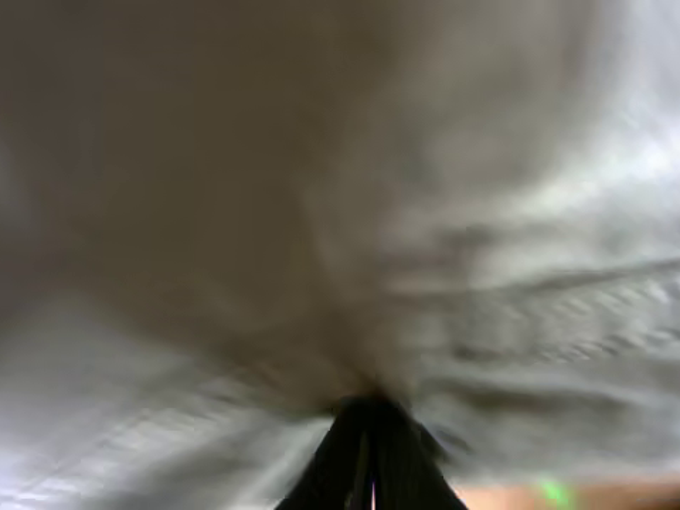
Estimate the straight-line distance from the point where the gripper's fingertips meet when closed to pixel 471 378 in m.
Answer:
0.027

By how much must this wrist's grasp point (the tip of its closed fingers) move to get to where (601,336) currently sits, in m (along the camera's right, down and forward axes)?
(0.056, -0.015, 0.010)

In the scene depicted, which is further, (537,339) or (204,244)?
(537,339)

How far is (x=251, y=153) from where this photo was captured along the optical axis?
0.066 meters

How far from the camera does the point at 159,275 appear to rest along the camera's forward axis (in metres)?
0.075

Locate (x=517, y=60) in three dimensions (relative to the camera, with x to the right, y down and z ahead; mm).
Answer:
(26, -28, 65)

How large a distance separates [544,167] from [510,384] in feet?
0.190

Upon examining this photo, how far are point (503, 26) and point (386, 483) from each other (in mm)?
65

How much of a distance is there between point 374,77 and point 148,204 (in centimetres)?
3.7

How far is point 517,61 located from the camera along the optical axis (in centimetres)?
6.5

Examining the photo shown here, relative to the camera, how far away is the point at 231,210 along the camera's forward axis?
71 mm

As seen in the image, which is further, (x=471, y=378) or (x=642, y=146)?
(x=471, y=378)

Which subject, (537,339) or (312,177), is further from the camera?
(537,339)

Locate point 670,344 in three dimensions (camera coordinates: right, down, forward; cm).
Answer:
(8.5, 2.3, 11.2)

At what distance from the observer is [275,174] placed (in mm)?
69

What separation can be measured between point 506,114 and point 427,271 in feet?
0.102

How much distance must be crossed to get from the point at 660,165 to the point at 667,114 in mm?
10

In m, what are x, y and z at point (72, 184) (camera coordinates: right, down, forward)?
(-0.036, -0.010, 0.065)

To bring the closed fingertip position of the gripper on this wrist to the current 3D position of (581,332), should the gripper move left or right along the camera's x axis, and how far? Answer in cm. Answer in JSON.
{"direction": "right", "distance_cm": 5.0}

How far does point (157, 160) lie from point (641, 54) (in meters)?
0.073

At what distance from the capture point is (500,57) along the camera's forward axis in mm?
64

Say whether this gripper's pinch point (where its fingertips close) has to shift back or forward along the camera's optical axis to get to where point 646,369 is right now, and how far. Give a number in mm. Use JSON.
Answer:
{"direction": "forward", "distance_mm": 22}

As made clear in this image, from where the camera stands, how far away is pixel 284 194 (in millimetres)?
71

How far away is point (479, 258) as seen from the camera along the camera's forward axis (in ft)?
0.283

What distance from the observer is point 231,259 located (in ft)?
0.249
